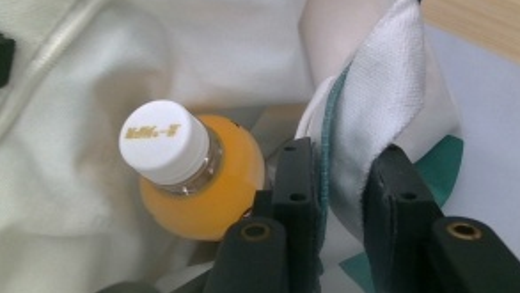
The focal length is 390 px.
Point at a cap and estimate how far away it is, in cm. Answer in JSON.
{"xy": [162, 134], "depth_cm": 14.3}
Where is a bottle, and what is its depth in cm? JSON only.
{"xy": [194, 157], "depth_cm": 14.8}
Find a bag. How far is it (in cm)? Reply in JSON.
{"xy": [220, 22], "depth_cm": 17.3}
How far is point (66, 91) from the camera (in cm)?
13.7
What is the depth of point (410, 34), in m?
0.10
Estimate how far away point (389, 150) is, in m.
0.10
